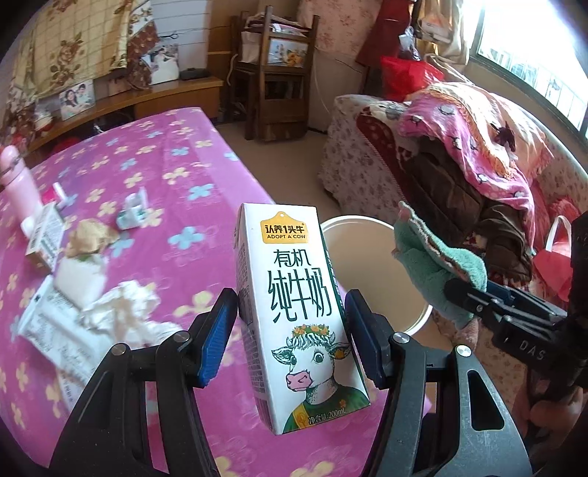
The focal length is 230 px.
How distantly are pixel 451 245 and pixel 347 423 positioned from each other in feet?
1.78

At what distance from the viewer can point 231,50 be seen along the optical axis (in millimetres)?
1134

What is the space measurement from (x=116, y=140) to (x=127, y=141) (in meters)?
0.05

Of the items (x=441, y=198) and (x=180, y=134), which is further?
(x=441, y=198)

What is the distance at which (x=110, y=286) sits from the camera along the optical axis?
0.630 feet

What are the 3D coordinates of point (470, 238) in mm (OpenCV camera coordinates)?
(482, -3, 467)

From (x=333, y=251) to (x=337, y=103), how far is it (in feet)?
2.02

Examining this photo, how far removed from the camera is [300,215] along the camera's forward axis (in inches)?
4.79

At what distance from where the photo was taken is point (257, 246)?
0.11 metres

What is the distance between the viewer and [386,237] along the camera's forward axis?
45.8 cm

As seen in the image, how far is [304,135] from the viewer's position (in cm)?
149.2

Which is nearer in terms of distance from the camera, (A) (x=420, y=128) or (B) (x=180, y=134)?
(B) (x=180, y=134)

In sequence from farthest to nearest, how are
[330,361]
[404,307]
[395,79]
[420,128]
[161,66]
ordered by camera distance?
[161,66] → [395,79] → [420,128] → [404,307] → [330,361]

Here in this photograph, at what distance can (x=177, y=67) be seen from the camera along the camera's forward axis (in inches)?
40.56

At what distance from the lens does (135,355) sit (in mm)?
64

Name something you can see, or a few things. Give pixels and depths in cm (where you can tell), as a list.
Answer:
- brownish crumpled wad (90, 237)
- cloth (437, 264): 15.3 cm
- small flattened carton (134, 213): 23.4 cm
- milk carton (294, 316): 9.6 cm
- printed wrapper (55, 334)
- pink bottle (18, 184)

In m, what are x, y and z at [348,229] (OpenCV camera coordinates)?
(0.118, -0.022, 0.458)

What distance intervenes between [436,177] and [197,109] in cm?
70.9
